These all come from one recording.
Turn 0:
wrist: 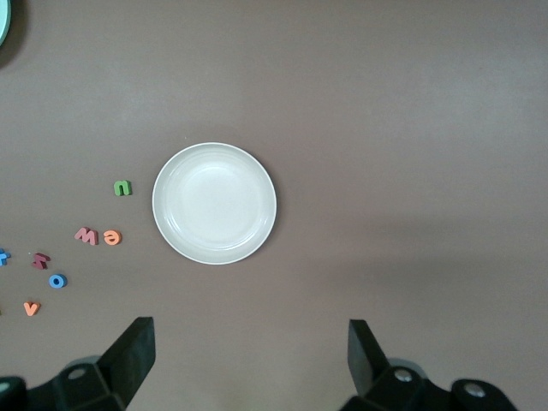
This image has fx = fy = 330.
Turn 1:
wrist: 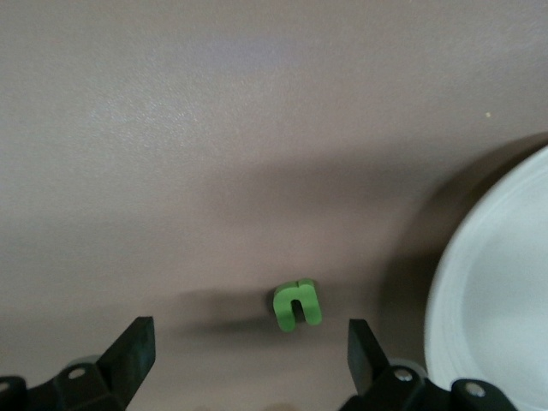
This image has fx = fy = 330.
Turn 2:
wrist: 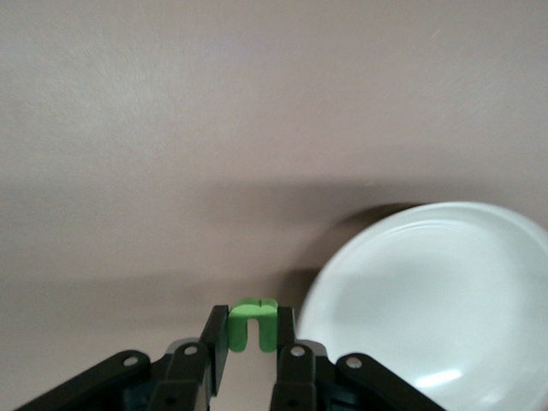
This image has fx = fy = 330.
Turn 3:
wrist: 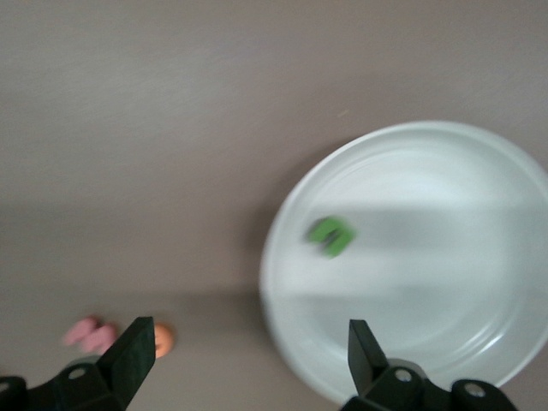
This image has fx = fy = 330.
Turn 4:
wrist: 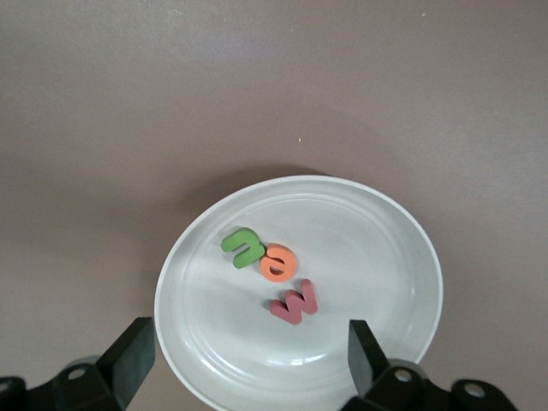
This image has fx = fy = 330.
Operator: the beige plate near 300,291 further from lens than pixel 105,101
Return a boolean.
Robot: true
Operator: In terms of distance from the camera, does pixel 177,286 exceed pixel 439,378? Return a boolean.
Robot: false
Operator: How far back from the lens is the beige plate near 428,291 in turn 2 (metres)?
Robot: about 0.243 m
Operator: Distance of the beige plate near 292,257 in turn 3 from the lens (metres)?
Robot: about 0.227 m
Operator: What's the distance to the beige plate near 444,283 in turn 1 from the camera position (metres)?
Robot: about 0.154 m
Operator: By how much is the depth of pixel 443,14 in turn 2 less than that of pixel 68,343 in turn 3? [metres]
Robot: 0.036 m
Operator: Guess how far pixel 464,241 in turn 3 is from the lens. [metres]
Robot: about 0.234 m
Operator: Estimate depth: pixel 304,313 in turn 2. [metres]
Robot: about 0.212 m
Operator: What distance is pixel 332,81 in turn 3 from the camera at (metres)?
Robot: about 0.220 m
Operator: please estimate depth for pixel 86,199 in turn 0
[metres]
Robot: about 0.555 m
